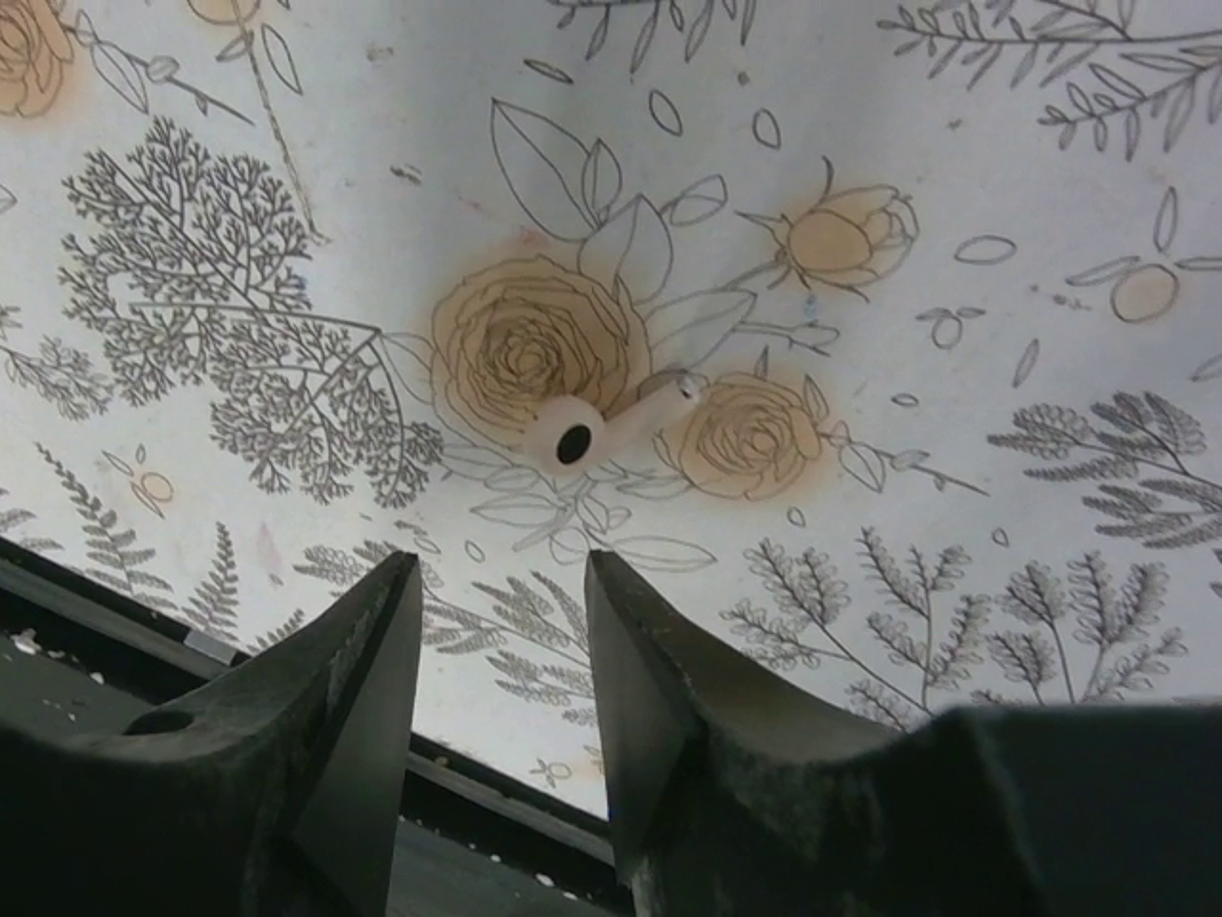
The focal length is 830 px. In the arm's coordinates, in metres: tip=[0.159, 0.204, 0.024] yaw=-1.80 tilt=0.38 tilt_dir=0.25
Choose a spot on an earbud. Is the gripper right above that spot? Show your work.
Earbud: at (573, 440)
Going straight down, the gripper lands at: (522, 502)
Offset right in the picture ≈ 0.010 m
Offset up in the picture ≈ 0.018 m
Picture right, in the arm's axes = (cos(yaw), sin(yaw)) = (cos(-1.80), sin(-1.80)) = (-0.227, -0.974)
Picture up, in the arm's axes = (-sin(yaw), cos(yaw)) = (0.974, -0.227)
Move = offset right * picture right + offset up * picture up = 0.010 * (-0.227, -0.974) + 0.018 * (0.974, -0.227) = (0.015, -0.014) m
Goal = tip + move = (0.159, 0.204) + (0.015, -0.014) = (0.174, 0.190) m
Length of the move = sqrt(0.015^2 + (-0.014)^2) = 0.021 m
Lined up (within 0.02 m)? 0.021 >= 0.02, so no
